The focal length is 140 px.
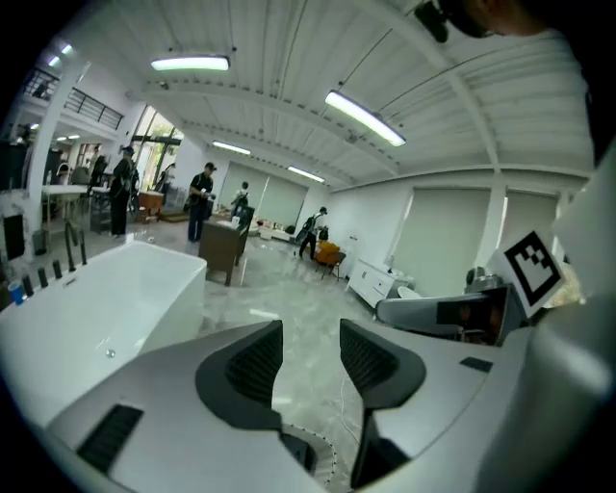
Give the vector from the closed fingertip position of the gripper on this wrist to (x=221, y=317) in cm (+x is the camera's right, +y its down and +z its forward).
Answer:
(-87.7, 61.4, 110.4)

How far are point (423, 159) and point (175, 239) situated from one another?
5081 millimetres

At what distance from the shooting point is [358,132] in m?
2.090

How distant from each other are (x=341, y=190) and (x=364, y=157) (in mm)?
2329

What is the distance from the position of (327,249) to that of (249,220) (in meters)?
2.227

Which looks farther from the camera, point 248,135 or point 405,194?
point 248,135

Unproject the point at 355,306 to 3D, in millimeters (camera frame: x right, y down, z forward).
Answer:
(785, 1029, 2428)

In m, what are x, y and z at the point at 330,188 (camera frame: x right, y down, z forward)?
(0.726, -2.279, 5.220)

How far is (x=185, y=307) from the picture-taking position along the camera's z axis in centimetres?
67.3

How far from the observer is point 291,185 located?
192.99 inches

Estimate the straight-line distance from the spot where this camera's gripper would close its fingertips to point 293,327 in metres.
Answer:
1.587

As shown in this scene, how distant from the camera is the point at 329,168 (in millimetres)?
3965

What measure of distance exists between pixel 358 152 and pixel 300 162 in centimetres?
169.4

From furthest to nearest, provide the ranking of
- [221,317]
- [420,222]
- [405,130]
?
[420,222], [405,130], [221,317]

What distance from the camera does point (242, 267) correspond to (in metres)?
2.438

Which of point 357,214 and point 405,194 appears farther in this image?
point 357,214

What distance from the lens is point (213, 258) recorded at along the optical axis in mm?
1593

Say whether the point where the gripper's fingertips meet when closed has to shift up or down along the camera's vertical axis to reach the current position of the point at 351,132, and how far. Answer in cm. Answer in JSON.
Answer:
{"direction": "up", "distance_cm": 214.0}

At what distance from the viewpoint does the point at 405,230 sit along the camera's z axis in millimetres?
2686

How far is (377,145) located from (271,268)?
10.323 ft

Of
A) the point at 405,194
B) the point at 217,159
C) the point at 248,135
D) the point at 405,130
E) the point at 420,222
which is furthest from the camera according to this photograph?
the point at 217,159

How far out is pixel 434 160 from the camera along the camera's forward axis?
6.116 feet

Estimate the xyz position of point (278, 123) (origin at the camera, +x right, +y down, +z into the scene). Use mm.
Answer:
(-684, -2627, 2469)

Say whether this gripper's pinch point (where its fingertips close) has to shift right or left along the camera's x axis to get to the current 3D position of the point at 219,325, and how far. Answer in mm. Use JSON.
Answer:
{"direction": "left", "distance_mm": 839}

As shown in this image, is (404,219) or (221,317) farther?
(404,219)

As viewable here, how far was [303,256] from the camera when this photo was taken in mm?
4633

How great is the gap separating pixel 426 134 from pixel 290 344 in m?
3.175
